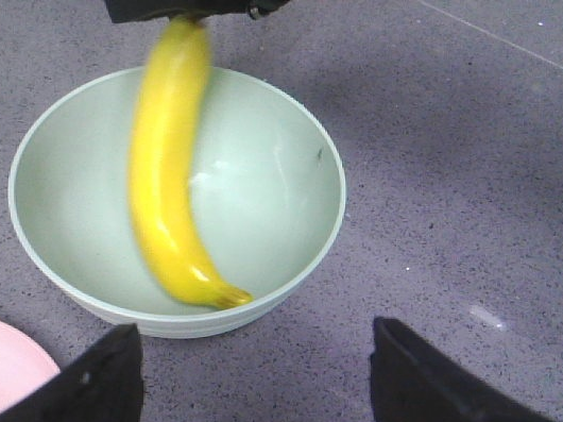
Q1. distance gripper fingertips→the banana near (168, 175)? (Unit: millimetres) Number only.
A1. 233

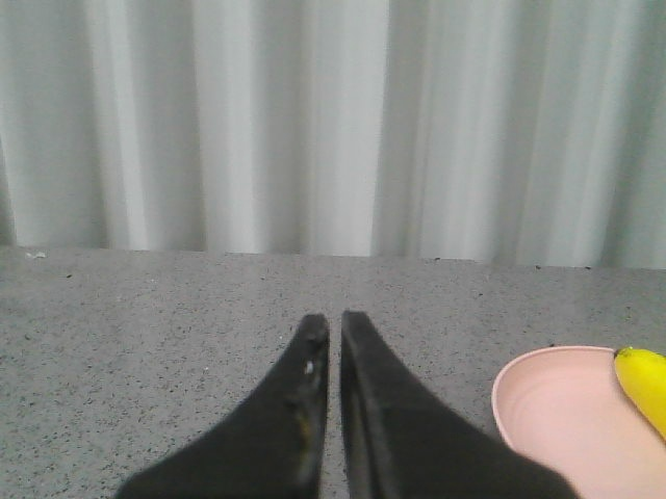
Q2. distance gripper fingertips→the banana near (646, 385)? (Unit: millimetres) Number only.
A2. 350

